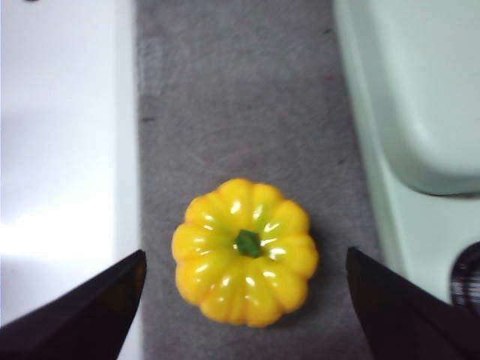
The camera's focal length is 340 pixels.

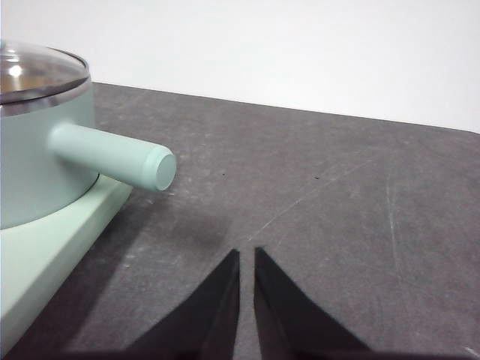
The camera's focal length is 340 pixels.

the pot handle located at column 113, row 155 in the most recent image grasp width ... 2.8 centimeters
